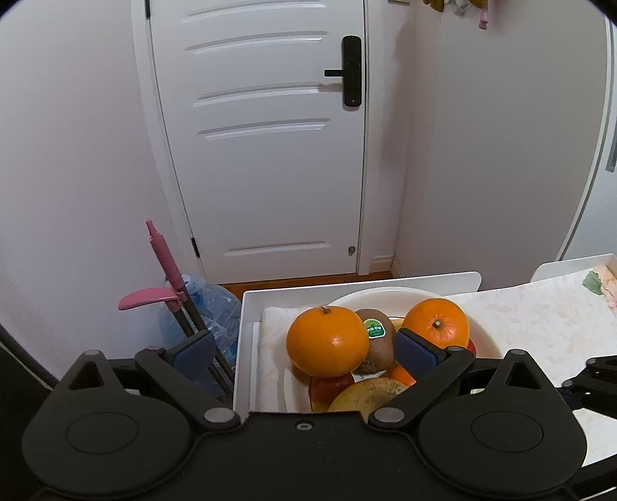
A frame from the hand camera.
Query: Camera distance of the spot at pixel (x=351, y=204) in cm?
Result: 116.8 cm
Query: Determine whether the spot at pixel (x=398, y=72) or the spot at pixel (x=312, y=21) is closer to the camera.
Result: the spot at pixel (x=312, y=21)
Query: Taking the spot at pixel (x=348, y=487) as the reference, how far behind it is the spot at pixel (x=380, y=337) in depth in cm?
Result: 18.2 cm
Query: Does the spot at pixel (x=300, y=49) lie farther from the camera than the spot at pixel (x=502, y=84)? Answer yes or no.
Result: yes
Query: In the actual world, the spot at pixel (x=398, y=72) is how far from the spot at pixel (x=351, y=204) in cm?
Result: 57.6 cm
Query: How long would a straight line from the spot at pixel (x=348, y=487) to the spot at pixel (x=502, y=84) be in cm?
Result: 73.5 cm
